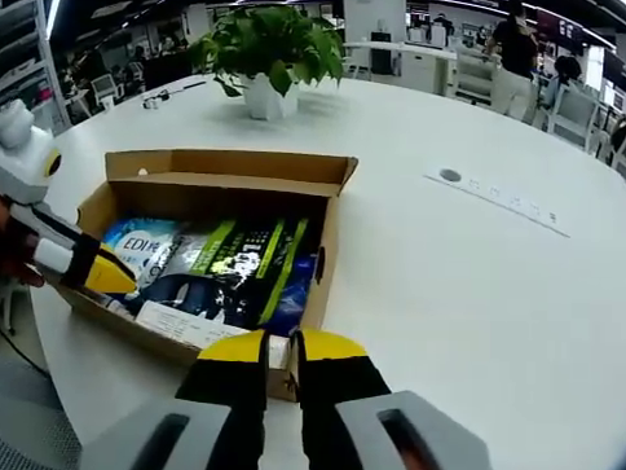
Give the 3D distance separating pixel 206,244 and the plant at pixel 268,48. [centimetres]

44.3

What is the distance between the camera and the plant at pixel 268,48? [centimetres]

45.8

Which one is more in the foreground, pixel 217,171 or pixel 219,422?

pixel 219,422

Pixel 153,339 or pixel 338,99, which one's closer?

pixel 153,339

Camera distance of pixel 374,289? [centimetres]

27.0

